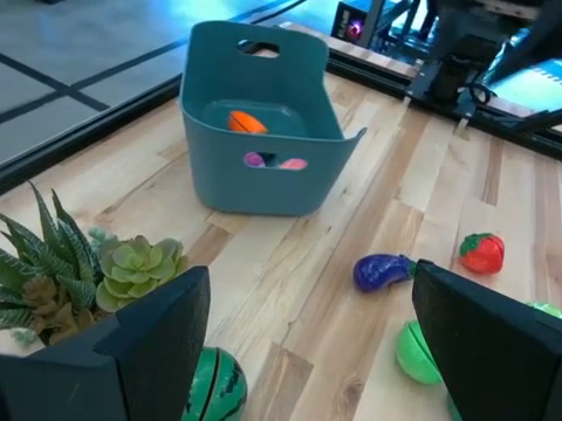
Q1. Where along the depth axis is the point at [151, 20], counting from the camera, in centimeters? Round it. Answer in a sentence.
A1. In this image, the depth of the point at [151, 20] is roughly 301 cm.

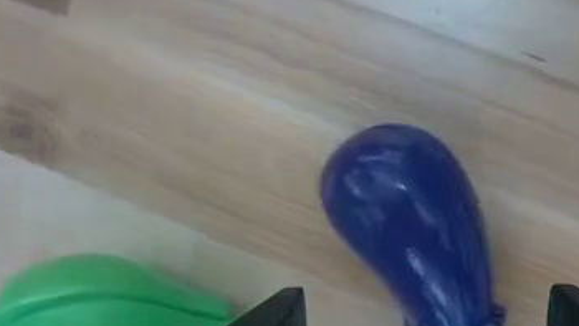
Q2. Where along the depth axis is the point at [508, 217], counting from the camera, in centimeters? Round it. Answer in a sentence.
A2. In this image, the depth of the point at [508, 217] is roughly 14 cm.

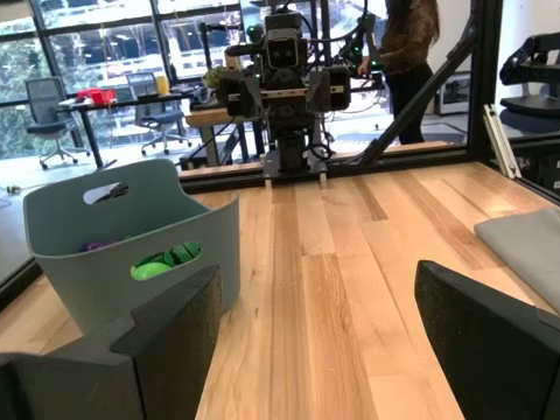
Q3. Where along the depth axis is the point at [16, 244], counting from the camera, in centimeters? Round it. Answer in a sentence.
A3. In this image, the depth of the point at [16, 244] is roughly 291 cm.

